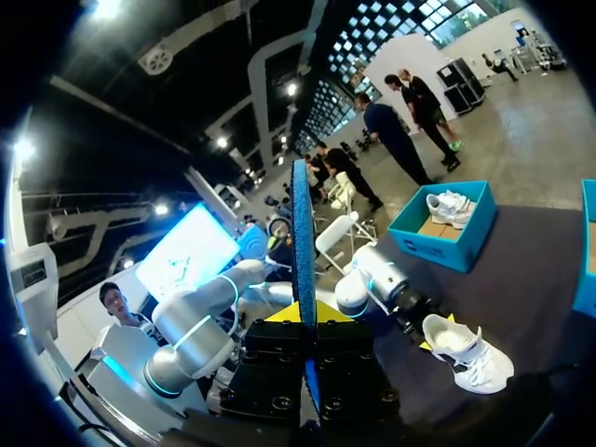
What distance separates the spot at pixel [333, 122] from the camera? The spot at pixel [333, 122] sits about 634.6 cm away.
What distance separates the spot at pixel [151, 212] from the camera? The spot at pixel [151, 212] sits about 460.0 cm away.
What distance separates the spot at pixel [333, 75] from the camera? The spot at pixel [333, 75] sits about 527.6 cm away.
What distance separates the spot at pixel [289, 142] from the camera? The spot at pixel [289, 142] sits about 658.6 cm away.
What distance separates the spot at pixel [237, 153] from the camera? The spot at pixel [237, 153] sits about 627.2 cm away.
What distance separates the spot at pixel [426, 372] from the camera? The spot at pixel [426, 372] sits about 33.2 cm away.
